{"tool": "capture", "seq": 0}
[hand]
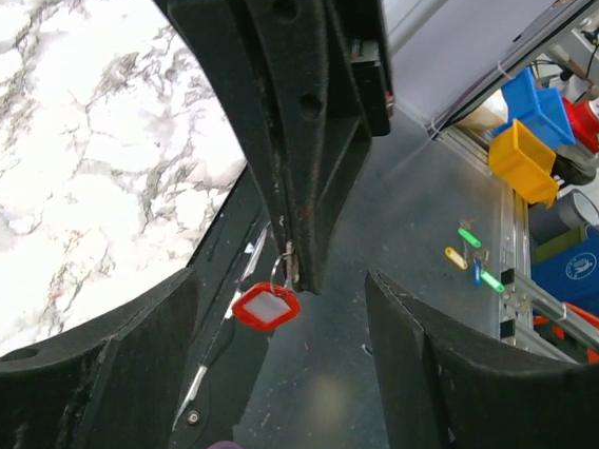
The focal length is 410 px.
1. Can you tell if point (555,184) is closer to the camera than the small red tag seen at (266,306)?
no
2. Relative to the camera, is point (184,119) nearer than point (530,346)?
yes
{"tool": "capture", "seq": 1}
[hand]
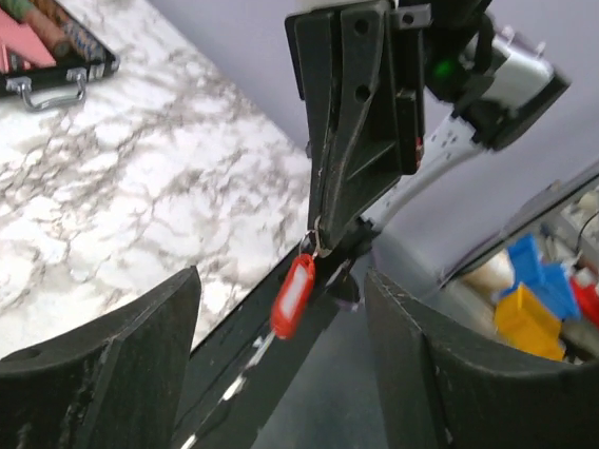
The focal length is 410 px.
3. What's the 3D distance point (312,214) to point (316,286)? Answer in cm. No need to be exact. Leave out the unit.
50
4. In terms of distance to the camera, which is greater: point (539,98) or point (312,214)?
point (539,98)
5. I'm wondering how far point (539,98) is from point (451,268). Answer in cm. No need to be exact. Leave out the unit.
51
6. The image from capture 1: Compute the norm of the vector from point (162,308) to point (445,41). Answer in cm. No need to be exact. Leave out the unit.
30
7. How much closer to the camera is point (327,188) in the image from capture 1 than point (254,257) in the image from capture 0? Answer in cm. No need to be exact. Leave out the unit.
31
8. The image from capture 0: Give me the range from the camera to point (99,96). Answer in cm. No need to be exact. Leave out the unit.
51
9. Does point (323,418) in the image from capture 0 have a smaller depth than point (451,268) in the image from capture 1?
yes
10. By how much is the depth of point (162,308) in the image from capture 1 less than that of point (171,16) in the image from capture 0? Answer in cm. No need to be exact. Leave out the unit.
2
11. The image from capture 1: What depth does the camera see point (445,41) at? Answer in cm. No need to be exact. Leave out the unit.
31
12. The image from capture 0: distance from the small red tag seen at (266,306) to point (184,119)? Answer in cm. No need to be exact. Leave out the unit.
45
